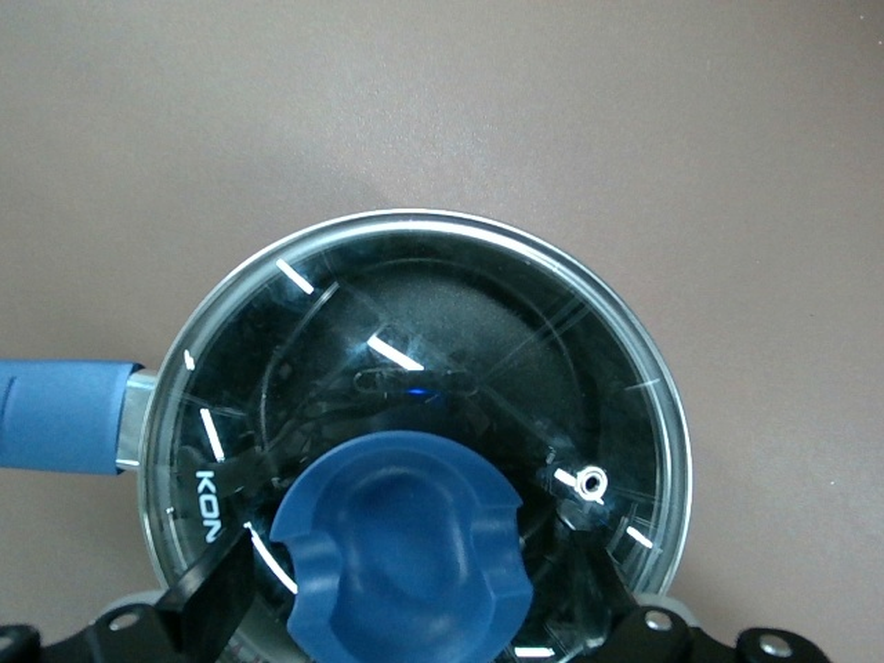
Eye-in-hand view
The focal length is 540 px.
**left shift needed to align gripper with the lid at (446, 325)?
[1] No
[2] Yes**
[1] No

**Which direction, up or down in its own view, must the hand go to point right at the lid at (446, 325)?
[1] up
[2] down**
[1] up

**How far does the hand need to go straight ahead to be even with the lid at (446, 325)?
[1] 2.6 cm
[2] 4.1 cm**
[1] 2.6 cm

